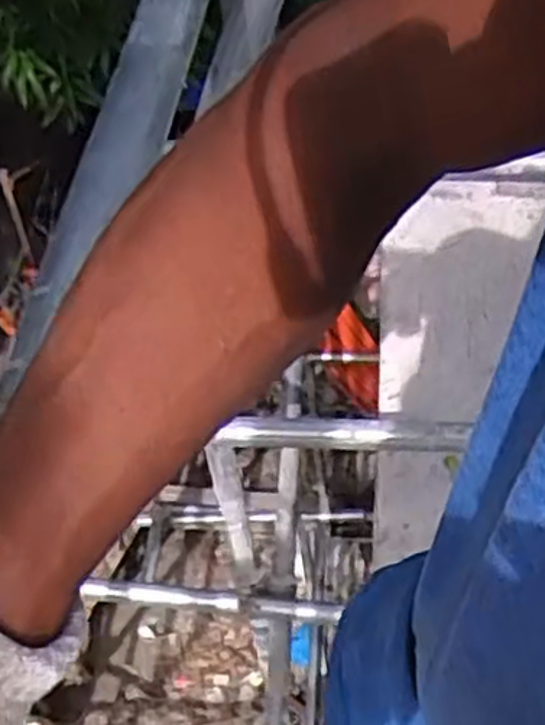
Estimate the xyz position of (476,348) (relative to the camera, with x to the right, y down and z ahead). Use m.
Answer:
(0.361, -0.024, 1.612)

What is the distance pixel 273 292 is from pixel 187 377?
0.123ft

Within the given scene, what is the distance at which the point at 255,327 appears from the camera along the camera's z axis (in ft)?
0.95

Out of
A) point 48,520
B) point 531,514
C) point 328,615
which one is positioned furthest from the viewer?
point 328,615

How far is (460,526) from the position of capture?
33.0 centimetres

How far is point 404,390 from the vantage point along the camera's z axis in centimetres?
153.1

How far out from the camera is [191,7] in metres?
0.68

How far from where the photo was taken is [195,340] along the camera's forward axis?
0.29m

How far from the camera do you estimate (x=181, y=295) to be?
286mm

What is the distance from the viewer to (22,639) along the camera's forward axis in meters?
0.26

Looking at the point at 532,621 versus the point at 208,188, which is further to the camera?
the point at 208,188

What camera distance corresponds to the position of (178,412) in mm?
289

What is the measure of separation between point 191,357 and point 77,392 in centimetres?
3.5

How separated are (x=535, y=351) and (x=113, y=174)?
1.282 ft

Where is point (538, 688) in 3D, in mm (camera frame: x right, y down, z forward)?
(77, 94, 256)

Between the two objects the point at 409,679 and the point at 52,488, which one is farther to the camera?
the point at 409,679

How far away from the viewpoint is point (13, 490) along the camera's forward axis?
27.2cm

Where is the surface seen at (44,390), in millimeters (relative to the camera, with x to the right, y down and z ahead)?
(-67, 9, 283)

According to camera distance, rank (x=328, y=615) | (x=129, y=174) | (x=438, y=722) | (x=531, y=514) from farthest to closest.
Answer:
(x=328, y=615), (x=129, y=174), (x=438, y=722), (x=531, y=514)

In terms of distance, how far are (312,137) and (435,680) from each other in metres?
0.21

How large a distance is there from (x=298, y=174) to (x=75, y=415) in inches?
3.88

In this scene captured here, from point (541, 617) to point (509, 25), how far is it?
0.16 metres
